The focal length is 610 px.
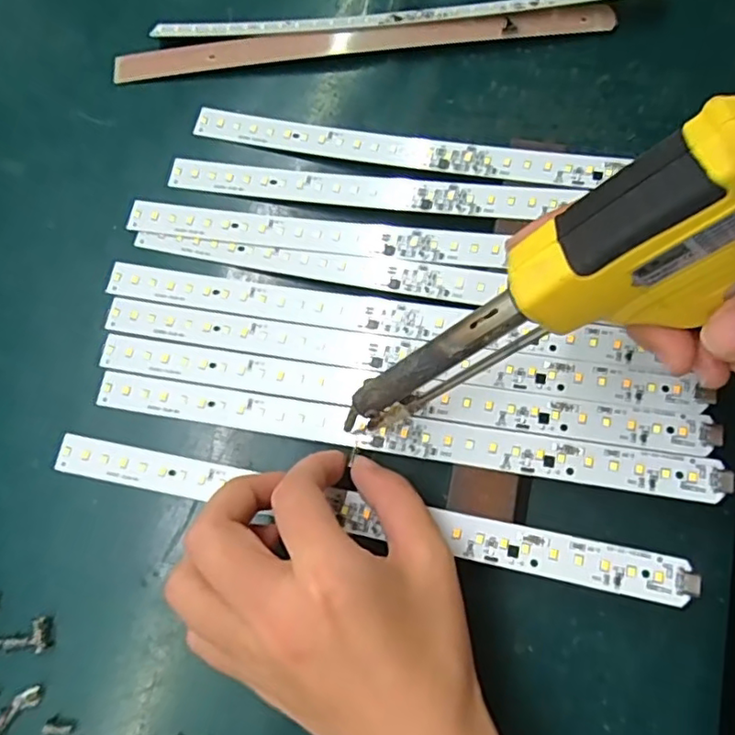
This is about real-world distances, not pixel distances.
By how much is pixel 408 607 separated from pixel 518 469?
0.077 meters

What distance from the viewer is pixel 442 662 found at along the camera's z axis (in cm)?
21.8

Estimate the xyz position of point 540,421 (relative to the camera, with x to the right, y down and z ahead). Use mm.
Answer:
(76, 23, 263)

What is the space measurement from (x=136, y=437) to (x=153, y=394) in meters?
0.022

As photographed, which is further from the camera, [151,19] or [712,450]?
[151,19]

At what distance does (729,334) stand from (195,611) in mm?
199

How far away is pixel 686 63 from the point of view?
311mm

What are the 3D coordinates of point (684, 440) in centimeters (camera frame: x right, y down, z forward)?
(13.1, 3.0, 24.6)

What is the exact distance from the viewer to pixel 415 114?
0.327 metres

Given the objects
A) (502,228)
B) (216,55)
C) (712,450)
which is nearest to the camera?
(712,450)

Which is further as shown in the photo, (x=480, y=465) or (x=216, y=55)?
(x=216, y=55)

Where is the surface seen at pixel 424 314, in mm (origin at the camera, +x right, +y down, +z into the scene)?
(28, -26, 286)

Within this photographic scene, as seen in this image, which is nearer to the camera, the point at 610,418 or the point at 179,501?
the point at 610,418

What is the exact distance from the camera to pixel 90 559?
0.972 ft

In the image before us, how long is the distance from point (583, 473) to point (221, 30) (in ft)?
1.019

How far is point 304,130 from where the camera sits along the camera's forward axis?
325mm

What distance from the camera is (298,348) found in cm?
29.6

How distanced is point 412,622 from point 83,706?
0.542 feet

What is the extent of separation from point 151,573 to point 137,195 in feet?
0.631

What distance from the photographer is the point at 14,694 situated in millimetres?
288

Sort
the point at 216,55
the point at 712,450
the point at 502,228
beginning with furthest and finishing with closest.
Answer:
the point at 216,55 → the point at 502,228 → the point at 712,450

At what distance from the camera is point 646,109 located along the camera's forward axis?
1.016 ft

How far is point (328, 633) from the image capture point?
0.208 meters
